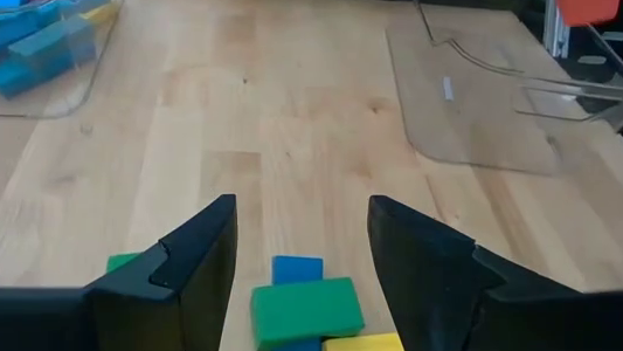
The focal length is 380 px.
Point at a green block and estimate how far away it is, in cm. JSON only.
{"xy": [310, 310], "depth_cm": 21.2}
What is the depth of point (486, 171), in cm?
33.3
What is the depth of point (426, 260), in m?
0.07
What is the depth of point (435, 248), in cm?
7.1
